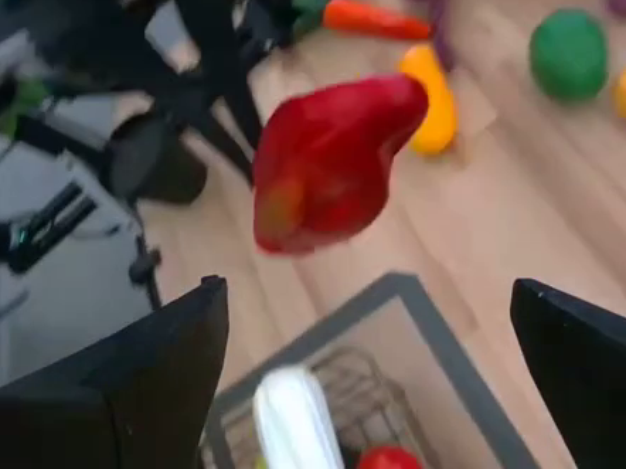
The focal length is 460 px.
[request] After a horizontal flip of this photo, the yellow pepper at pixel x=419, y=51 would be on which side of the gripper: right or left?
[reply] left
[request] Seen through the front of a slide of this image, which side holds the fruit at pixel x=568, y=44, left or right?
[reply] right
[request] If you traced a finger across the picture starting from its left side, would it hit the fruit at pixel x=568, y=44 after the yellow pepper at pixel x=419, y=51?
[reply] yes
